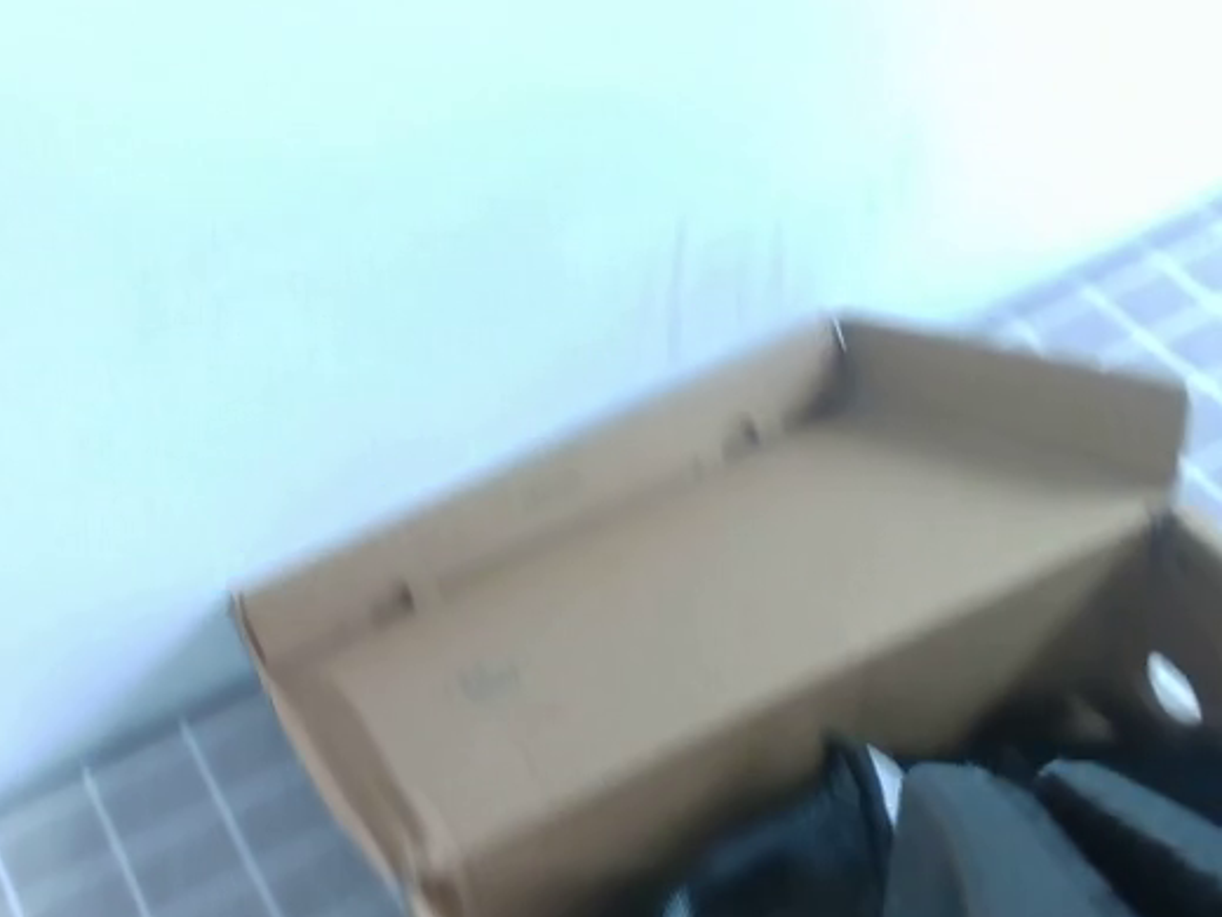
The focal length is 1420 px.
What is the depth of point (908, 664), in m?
0.528
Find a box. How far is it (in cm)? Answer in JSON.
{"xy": [870, 530], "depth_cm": 57.3}
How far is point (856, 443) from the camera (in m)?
0.648
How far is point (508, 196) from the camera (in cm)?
56.1
